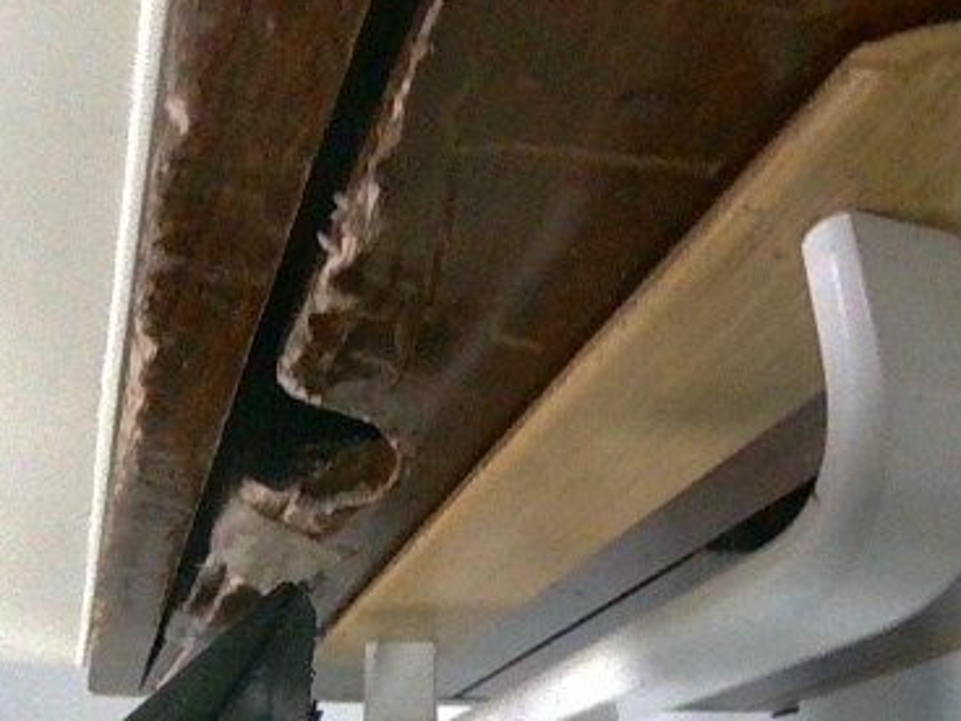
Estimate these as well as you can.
Lateral shift needed to align the end effector with the white curved bar seen at [889, 526]? Answer in a sentence.
Answer: I need to move sideways to line up with the white curved bar seen at [889, 526], and the move is 13 mm to the right.
Up or down in the image to point at the white curved bar seen at [889, 526]? Answer in a sentence.
Answer: Pointing the TCP at the white curved bar seen at [889, 526] means moving it in the image up.
